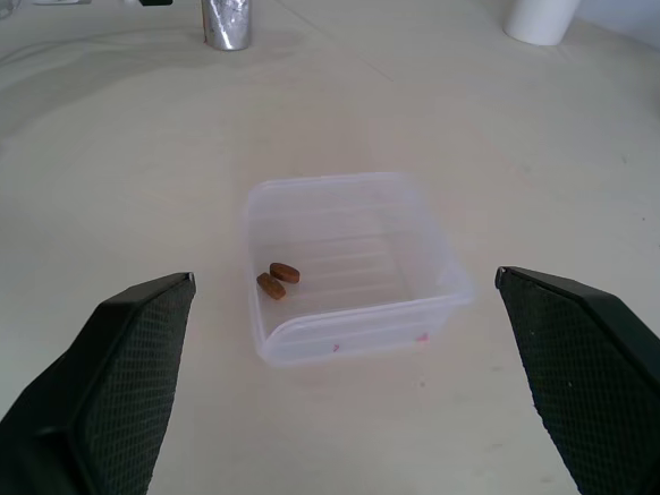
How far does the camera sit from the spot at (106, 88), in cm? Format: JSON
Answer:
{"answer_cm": 40.3}
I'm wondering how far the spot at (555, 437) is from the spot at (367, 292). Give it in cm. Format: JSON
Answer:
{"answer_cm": 18.7}
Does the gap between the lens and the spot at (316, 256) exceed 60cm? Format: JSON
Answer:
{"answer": false}
